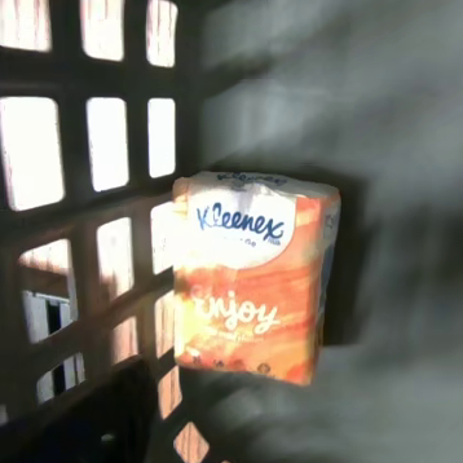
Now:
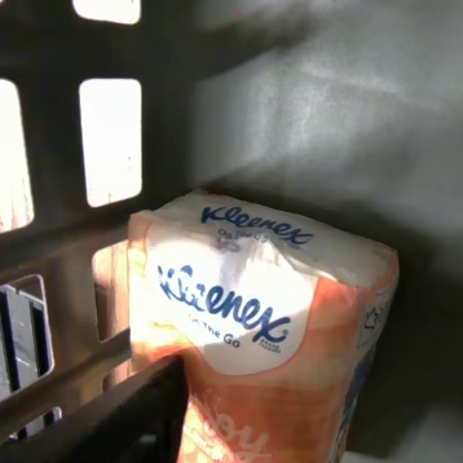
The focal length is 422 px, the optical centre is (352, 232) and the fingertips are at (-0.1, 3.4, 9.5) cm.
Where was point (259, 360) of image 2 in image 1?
[268, 252]
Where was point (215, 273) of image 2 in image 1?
[235, 204]
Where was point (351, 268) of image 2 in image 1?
[314, 191]
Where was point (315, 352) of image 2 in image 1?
[301, 240]
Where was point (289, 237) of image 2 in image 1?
[273, 182]
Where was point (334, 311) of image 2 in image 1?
[309, 213]
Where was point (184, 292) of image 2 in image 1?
[216, 220]
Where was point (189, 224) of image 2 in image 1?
[212, 181]
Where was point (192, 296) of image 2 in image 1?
[222, 221]
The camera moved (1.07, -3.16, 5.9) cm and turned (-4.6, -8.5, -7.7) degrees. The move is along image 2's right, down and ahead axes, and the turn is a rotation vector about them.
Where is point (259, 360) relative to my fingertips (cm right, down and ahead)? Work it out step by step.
Match in image 1: (268, 252)
Lens distortion: small
Corrected for the turn = (268, 252) rotated by (4.6, 8.5, 7.7) degrees = (332, 211)
Shift in y = 211 - 360 = -149 px
Pixels from centre = 211 - 232 = -21 px
Depth = (focal length * move down - pixels from centre * move ahead) / shift = (422 * (-3.16) - (-21) * 5.9) / (-149) = (-1333.52 - (-123.9)) / (-149) = -1209.62 / (-149) = 8.1 cm
Right of the camera = (x - centre x) * depth / focal length = (259 - 352) * 8.1 / 422 = -1.8 cm
Down from the camera = (y - centre y) * depth / focal length = (360 - 232) * 8.1 / 422 = 2.5 cm
From the fingertips = (right, down, depth) - fingertips = (-1.8, 2.5, 8.1) - (-0.1, 3.4, 9.5) = (-1.7, -0.9, -1.4) cm
Between the fingers? maybe
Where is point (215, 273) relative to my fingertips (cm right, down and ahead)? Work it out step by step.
Match in image 1: (235, 204)
Lens distortion: small
Corrected for the turn = (235, 204) rotated by (4.6, 8.5, 7.7) degrees = (306, 160)
Shift in y = 160 - 273 = -113 px
Pixels from centre = 160 - 232 = -72 px
Depth = (focal length * move down - pixels from centre * move ahead) / shift = (422 * (-3.16) - (-72) * 5.9) / (-113) = (-1333.52 - (-424.8)) / (-113) = -908.72 / (-113) = 8.0 cm
Right of the camera = (x - centre x) * depth / focal length = (215 - 352) * 8.0 / 422 = -2.6 cm
Down from the camera = (y - centre y) * depth / focal length = (273 - 232) * 8.0 / 422 = 0.8 cm
From the fingertips = (right, down, depth) - fingertips = (-2.6, 0.8, 8.0) - (-0.1, 3.4, 9.5) = (-2.5, -2.6, -1.5) cm
Between the fingers? no
